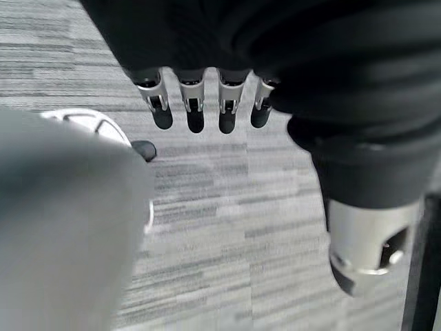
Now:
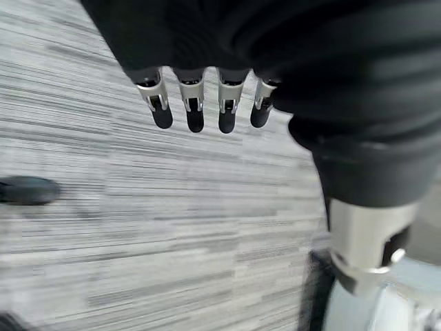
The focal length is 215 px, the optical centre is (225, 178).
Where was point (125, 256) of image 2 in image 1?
[263, 201]
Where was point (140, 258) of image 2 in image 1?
[274, 203]
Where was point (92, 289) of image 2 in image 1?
[244, 227]
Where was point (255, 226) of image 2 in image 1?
hidden
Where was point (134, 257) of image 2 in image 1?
[270, 202]
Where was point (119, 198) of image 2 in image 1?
[256, 153]
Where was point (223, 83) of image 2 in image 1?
on the gripper
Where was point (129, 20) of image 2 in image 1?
on the gripper
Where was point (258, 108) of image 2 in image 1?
on the gripper
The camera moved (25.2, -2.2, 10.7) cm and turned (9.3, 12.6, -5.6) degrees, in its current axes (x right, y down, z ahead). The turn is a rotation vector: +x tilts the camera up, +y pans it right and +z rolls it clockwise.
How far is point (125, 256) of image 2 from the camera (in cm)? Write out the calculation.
In image 1: (263, 201)
Lens distortion: small
Without the rotation = (263, 201) rotated by (-9.3, -12.6, 5.6) degrees = (212, 238)
Parallax in x = 212 - 125 = 87 px
Pixels from centre = 212 - 225 = -13 px
Depth = (focal length * move right - pixels from centre * move ahead) / parallax = (215 * 25.2 - (-13) * 10.7) / 87 = (5418 - (-139.1)) / 87 = 5557.1 / 87 = 63.9 cm
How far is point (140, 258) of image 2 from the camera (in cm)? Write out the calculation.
In image 1: (274, 203)
Lens distortion: small
Without the rotation = (274, 203) rotated by (-9.3, -12.6, 5.6) degrees = (222, 241)
Parallax in x = 222 - 140 = 82 px
Pixels from centre = 222 - 225 = -3 px
Depth = (focal length * move right - pixels from centre * move ahead) / parallax = (215 * 25.2 - (-3) * 10.7) / 82 = (5418 - (-32.1)) / 82 = 5450.1 / 82 = 66.5 cm
